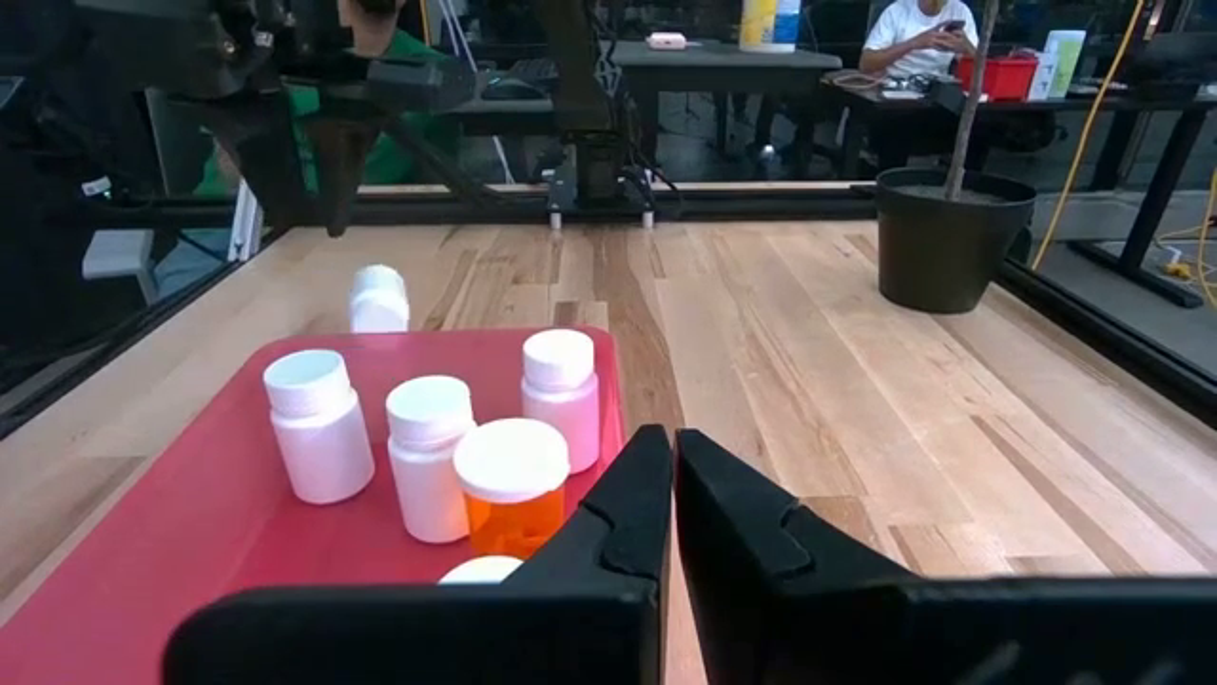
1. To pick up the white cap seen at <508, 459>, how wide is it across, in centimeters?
My estimate is 4.2 cm.
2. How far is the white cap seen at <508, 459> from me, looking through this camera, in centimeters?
Somewhere near 24.2 cm.
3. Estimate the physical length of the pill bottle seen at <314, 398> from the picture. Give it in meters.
Roughly 0.079 m.
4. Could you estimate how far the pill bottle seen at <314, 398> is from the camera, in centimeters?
The depth is 28.8 cm.
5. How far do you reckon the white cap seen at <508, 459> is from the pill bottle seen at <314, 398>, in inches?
Somewhere around 4.4 in.
